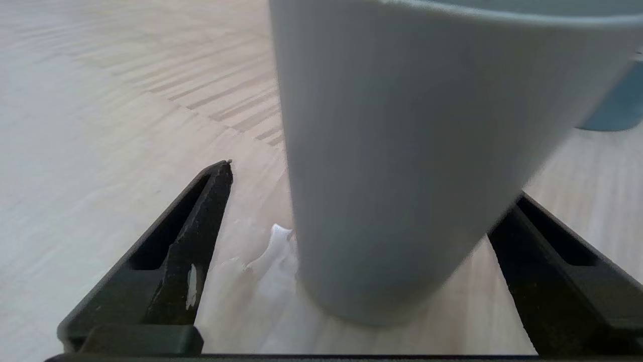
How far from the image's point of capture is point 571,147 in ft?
0.769

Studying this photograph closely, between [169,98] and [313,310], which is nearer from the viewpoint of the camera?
[313,310]

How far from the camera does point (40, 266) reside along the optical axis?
5.58 inches

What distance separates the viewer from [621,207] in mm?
190

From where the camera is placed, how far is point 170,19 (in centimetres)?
39.5

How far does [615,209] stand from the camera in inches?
7.35

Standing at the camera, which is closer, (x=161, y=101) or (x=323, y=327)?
(x=323, y=327)

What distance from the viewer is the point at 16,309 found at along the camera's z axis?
127 millimetres

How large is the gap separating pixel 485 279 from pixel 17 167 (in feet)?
0.863

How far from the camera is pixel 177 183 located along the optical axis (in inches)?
7.35

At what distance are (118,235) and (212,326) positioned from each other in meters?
0.070

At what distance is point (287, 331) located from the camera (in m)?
0.125

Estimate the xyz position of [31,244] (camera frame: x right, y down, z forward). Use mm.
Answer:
(-134, 28, 150)

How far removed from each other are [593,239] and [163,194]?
0.228 metres

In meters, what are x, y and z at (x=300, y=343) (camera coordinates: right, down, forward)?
(-0.008, 0.059, 0.122)

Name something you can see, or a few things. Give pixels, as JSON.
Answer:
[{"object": "cup", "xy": [412, 165]}]

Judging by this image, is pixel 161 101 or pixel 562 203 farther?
pixel 161 101

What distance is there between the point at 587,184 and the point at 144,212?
262mm
